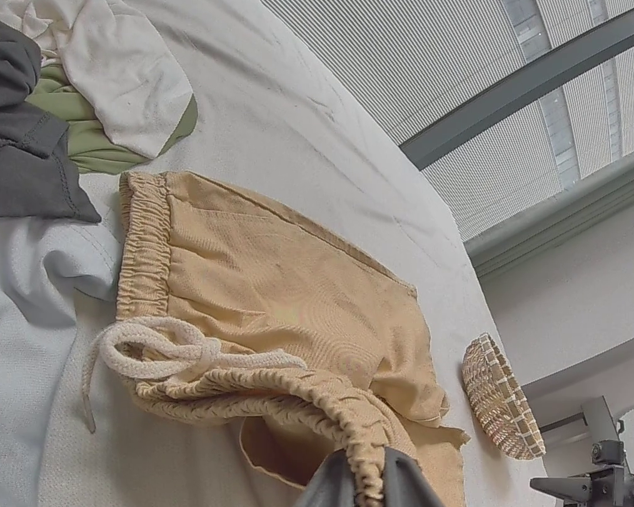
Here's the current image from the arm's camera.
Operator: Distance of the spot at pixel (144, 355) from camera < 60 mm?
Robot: no
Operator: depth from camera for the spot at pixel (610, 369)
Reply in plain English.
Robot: 1673 mm from the camera.
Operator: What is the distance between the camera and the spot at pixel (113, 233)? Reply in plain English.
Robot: Estimated at 202 mm.
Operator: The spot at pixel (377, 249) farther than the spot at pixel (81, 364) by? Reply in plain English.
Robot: It's 389 mm deeper.
